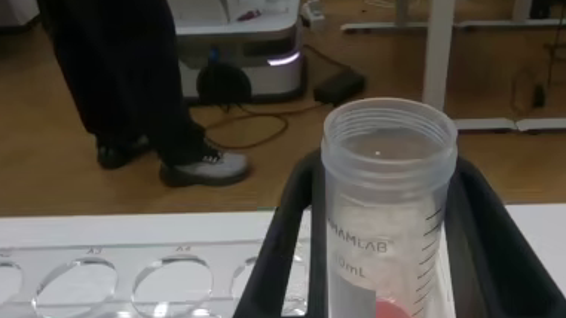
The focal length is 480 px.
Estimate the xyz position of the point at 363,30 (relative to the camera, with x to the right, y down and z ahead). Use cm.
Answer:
(40.6, -63.9, 240.1)

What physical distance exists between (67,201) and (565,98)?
1.76 meters

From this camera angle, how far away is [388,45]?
2243 mm

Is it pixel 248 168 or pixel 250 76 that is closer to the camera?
pixel 248 168

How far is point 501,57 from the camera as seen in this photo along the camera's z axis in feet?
6.72

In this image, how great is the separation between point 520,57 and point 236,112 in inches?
49.68

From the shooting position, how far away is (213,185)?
1.49m

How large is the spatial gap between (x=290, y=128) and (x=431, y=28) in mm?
590

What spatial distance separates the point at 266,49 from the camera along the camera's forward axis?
183.4 cm

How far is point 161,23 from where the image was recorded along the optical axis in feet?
4.13

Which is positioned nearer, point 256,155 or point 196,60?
point 256,155

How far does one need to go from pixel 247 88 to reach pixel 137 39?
0.65 meters

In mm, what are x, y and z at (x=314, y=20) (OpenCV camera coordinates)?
(162, -685, 2415)

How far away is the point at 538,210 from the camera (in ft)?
0.93

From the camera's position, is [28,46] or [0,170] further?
[28,46]

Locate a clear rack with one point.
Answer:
(72,299)

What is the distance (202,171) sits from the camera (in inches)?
57.70

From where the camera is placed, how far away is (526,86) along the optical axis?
1.82 meters
